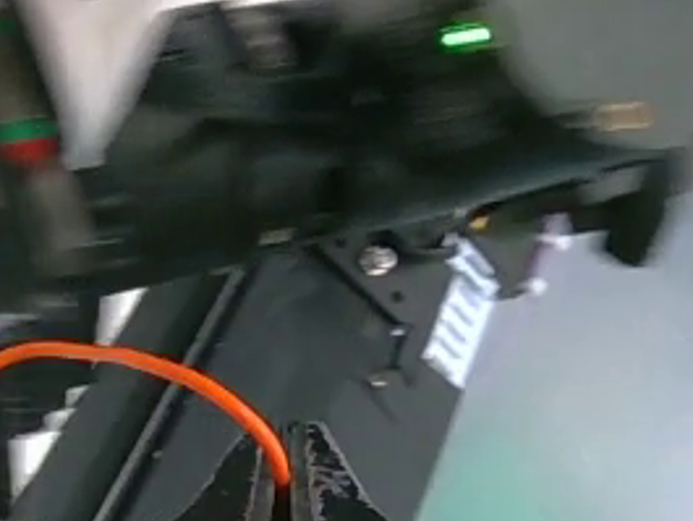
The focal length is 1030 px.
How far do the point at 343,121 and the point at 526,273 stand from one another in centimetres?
37.4

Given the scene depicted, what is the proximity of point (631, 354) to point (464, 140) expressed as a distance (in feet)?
1.550

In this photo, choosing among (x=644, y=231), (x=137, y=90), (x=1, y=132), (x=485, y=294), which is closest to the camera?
(x=1, y=132)

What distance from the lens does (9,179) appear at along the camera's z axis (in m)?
0.173

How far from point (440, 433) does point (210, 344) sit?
13.3cm

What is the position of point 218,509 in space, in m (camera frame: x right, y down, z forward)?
(-0.013, 0.026, 0.104)

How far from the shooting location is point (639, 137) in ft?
0.537

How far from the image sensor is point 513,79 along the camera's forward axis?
16.3cm

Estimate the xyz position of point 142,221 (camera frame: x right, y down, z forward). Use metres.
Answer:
(-0.038, -0.007, 0.191)

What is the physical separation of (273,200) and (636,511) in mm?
452

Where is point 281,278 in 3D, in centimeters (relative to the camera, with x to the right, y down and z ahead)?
(-2.9, 0.8, 44.7)

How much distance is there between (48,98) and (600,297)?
48.1 cm

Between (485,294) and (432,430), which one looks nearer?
(432,430)

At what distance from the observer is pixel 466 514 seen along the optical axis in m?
0.494

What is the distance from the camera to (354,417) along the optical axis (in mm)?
455

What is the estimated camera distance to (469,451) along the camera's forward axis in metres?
0.505

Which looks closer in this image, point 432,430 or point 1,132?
point 1,132

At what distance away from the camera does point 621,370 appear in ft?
1.998

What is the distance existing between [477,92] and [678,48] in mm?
32

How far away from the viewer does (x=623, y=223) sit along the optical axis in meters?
0.266

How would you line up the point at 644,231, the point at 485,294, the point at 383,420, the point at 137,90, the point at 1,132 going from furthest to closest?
the point at 485,294, the point at 383,420, the point at 644,231, the point at 137,90, the point at 1,132

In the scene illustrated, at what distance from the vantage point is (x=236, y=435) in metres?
0.412
